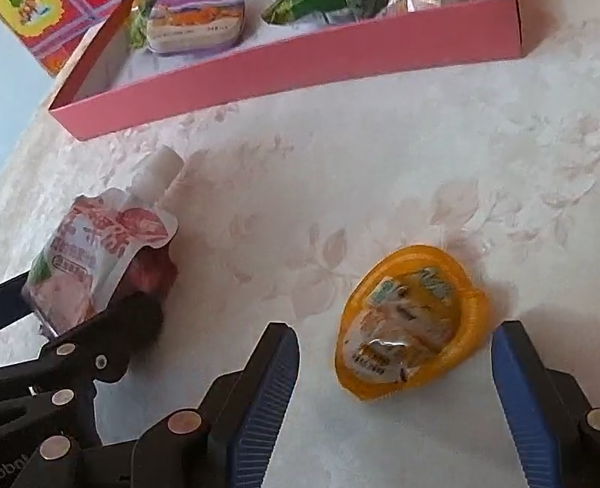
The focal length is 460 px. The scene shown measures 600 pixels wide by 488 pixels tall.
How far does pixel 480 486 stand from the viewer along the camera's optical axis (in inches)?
4.26

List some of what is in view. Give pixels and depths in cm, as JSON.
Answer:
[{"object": "orange jelly cup", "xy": [408, 333], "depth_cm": 11.8}, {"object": "tray", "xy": [285, 72], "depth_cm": 19.9}]

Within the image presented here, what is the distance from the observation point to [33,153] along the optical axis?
0.326 meters

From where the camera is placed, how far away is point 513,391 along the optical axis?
92 mm

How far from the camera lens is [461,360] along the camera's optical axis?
4.95 inches

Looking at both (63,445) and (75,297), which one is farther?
(75,297)

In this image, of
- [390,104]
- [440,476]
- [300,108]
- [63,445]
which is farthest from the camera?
[300,108]

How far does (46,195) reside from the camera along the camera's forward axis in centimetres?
28.3

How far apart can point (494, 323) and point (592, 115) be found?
87 millimetres

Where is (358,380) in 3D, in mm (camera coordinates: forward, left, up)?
(122, -15, -37)

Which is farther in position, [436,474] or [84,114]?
[84,114]

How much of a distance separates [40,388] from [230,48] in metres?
0.208

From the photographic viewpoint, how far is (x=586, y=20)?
0.156 meters

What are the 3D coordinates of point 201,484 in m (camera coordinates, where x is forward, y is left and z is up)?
(0.071, 0.019, -0.041)

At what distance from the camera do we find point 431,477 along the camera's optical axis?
11.6 cm

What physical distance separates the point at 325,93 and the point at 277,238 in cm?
7.3

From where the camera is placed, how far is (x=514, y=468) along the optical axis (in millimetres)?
106

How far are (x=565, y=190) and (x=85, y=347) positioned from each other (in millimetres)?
170
